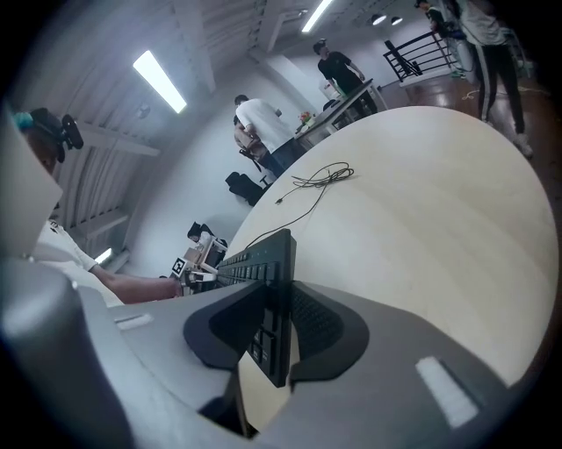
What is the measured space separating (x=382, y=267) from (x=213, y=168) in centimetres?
277.7

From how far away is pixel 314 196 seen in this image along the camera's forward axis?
356 millimetres

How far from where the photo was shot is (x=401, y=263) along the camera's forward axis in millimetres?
116

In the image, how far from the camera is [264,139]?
4.751ft

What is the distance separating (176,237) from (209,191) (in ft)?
3.87

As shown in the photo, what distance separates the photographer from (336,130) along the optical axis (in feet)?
3.61

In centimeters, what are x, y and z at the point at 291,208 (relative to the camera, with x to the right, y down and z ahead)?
(3.6, -4.5, 42.2)

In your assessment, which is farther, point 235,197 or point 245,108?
point 235,197

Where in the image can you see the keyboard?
[255,264]

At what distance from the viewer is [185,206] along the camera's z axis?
225.3cm

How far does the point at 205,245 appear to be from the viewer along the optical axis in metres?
1.81

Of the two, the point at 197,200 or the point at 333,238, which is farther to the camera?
the point at 197,200

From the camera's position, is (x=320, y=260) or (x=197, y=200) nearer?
(x=320, y=260)

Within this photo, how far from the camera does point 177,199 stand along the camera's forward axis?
2.17 metres

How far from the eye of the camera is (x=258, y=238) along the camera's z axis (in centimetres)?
48.1

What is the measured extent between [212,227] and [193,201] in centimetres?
64.8

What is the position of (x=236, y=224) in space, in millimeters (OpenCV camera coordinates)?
(-916, 38, 2664)

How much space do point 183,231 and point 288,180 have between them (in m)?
2.66
